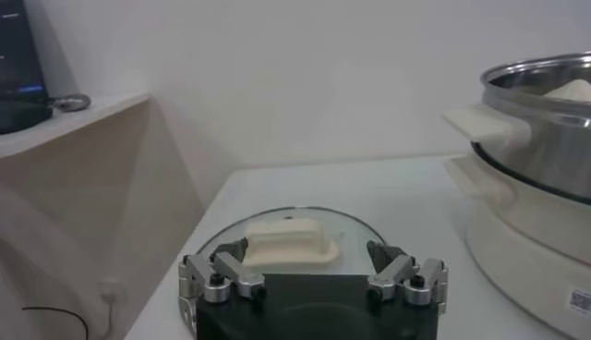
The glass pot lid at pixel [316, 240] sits 0.38 meters from the camera.
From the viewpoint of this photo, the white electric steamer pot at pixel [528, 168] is 0.25 meters away.
